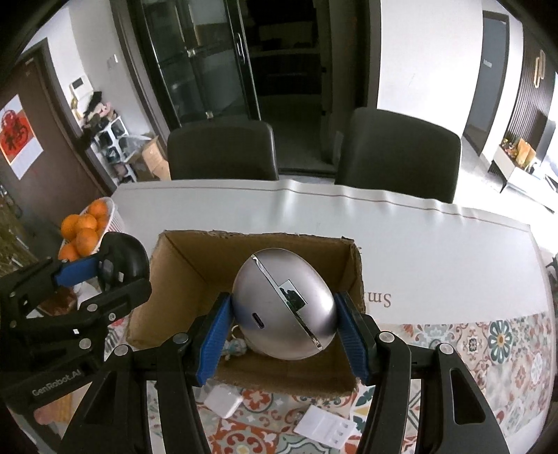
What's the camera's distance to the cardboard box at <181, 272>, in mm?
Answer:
The depth is 283mm.
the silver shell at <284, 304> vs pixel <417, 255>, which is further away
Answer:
pixel <417, 255>
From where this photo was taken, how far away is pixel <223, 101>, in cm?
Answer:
Somewhere near 118.7cm.
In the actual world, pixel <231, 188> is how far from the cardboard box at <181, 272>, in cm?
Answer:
Around 28.3cm, point to point.
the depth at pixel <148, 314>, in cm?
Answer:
It's about 20.7cm away.
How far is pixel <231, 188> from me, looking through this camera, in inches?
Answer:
About 19.9in from the camera.
